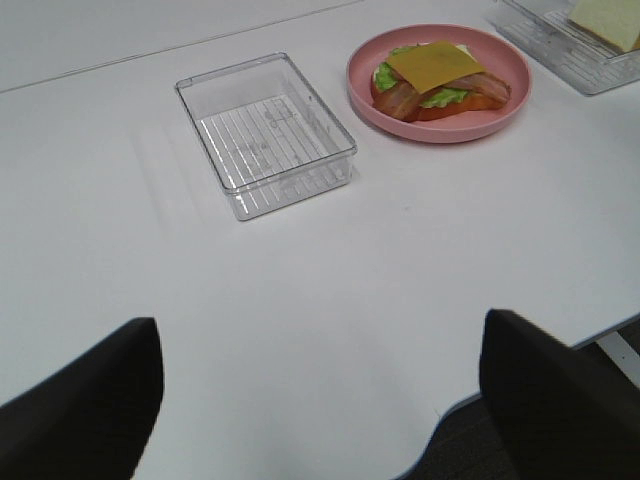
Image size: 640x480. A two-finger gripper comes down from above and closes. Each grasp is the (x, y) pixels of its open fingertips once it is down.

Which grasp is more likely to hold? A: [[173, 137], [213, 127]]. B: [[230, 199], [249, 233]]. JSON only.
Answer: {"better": "A", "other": "finger_hits_object"}

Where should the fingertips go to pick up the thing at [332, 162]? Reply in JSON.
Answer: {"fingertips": [[286, 112], [326, 97]]}

